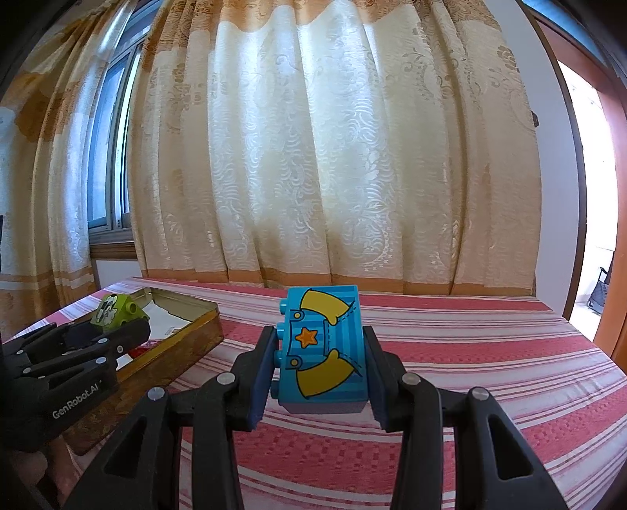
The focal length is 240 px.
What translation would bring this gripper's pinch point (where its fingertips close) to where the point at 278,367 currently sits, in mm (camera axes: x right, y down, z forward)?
(-19, 9, -24)

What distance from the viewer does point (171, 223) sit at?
1.744ft

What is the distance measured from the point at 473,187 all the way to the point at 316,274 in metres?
0.38

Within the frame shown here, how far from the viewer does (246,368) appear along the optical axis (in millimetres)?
84

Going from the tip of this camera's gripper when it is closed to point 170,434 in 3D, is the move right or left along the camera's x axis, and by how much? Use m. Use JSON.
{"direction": "left", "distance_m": 0.048}

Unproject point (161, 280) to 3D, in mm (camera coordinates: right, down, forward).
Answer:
(-441, 30, 581)

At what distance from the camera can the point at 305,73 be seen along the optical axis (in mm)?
383

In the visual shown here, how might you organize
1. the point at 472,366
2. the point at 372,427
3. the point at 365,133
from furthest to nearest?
the point at 365,133
the point at 472,366
the point at 372,427

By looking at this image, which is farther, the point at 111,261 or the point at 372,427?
the point at 111,261

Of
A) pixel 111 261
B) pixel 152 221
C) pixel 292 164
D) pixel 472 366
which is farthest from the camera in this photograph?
pixel 111 261

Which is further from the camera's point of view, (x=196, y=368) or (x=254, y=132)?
(x=254, y=132)

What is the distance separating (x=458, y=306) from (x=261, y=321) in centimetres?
37.4

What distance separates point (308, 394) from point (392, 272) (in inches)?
16.80

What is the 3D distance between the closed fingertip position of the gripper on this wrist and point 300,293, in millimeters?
26

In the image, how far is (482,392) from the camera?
2.41 inches

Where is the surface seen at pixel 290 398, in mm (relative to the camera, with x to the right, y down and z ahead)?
(-11, 54, 91)

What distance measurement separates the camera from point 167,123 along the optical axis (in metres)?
0.45

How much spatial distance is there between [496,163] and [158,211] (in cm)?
80.6

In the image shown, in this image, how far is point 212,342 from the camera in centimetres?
30.3

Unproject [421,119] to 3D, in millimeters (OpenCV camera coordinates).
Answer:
(208, -297, 374)

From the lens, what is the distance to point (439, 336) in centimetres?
32.4

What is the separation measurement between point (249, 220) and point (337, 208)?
0.642ft

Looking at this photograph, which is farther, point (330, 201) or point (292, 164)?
point (330, 201)

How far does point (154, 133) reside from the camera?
1.479ft

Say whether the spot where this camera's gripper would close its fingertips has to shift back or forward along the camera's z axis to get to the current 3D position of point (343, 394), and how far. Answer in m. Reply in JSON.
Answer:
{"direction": "back", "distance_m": 0.039}

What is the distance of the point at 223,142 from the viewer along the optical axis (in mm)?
432

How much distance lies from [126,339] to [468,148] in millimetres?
561
